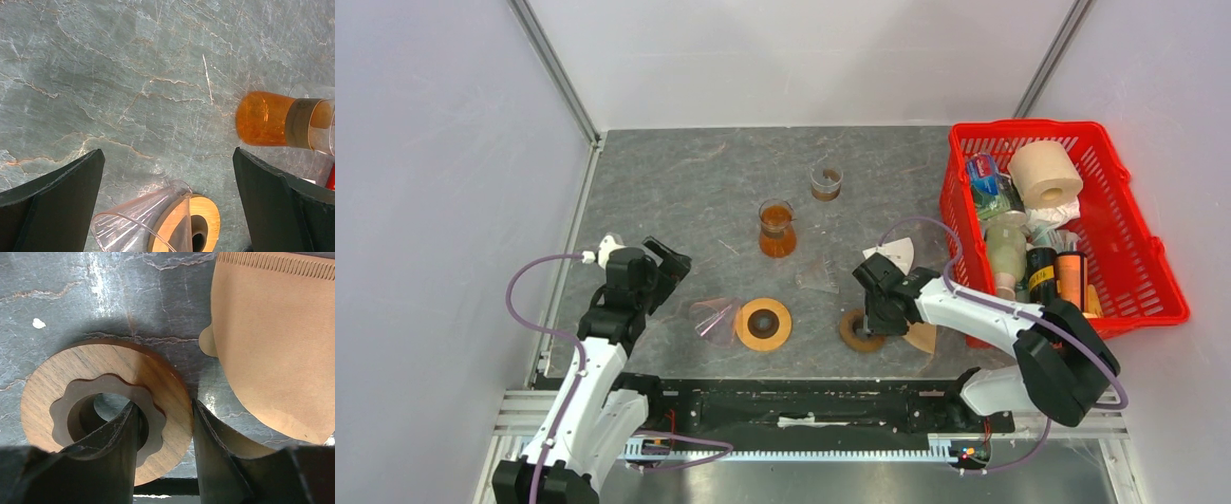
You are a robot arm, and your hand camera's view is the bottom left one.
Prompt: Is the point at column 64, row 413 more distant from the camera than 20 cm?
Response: no

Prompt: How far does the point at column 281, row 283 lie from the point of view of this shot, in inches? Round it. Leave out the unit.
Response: 4

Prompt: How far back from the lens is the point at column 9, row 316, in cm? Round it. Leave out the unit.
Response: 13

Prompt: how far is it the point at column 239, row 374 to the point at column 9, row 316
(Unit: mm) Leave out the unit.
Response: 137

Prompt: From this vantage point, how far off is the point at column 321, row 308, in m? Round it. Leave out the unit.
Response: 0.11

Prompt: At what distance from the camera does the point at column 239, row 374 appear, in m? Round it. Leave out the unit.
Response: 0.14

